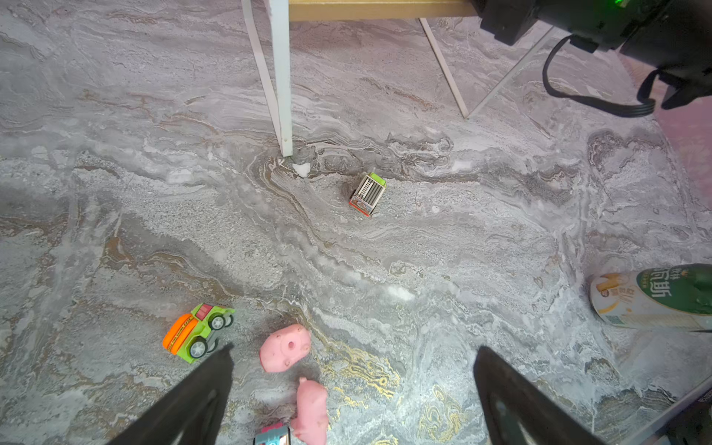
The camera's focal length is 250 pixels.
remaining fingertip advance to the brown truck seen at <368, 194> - 0.192 m
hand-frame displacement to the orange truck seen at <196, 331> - left by 0.132 m / down by 0.087 m / forward by 0.086 m
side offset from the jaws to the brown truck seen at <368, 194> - right by 0.017 m
